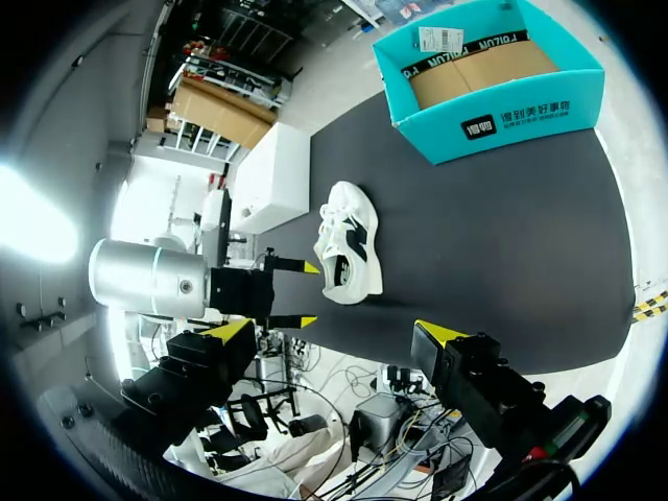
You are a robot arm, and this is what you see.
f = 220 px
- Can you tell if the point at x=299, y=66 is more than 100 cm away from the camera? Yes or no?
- Yes
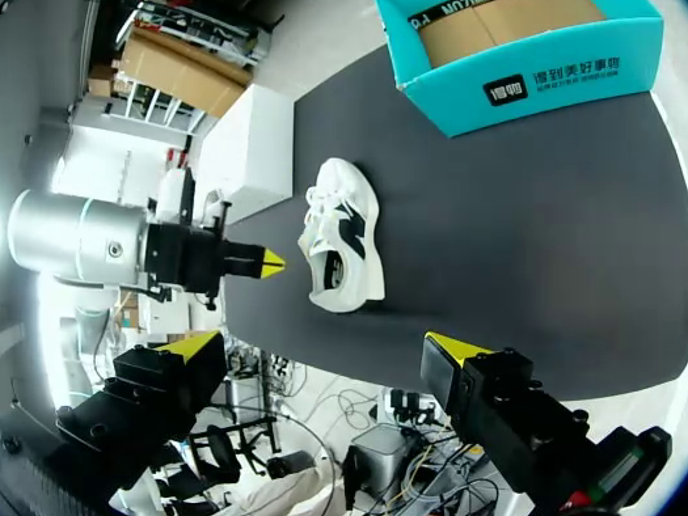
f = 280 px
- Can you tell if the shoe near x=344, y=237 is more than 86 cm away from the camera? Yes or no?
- No
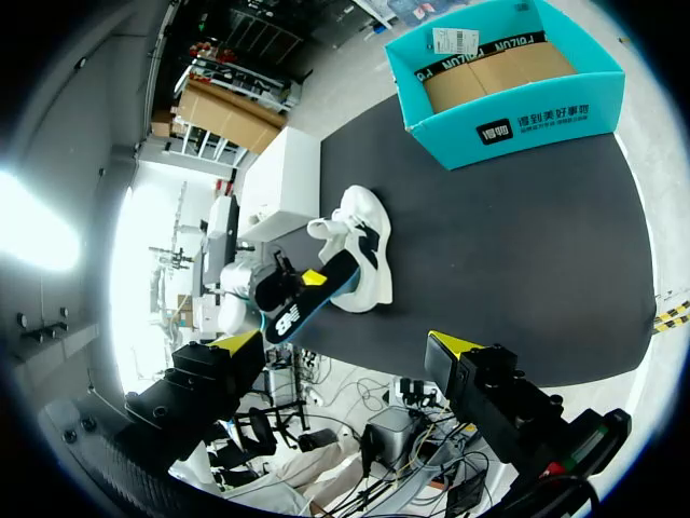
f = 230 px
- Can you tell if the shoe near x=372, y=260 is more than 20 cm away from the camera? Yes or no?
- Yes
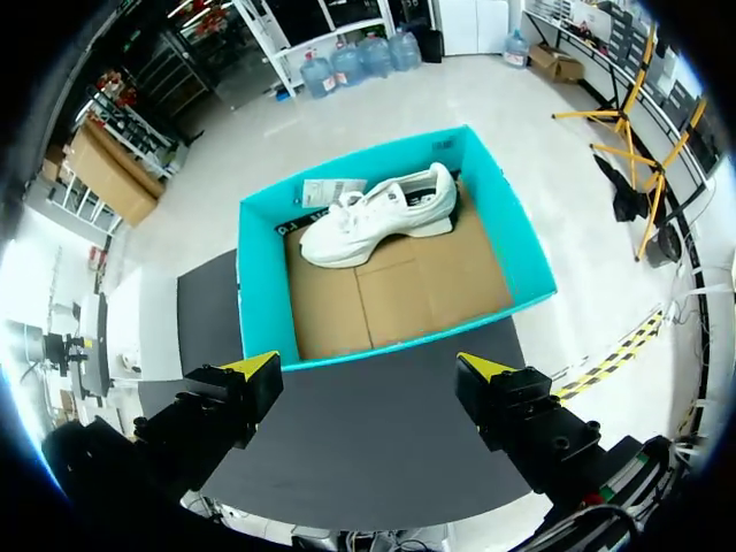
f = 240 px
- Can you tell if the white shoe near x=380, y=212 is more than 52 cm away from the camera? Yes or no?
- No
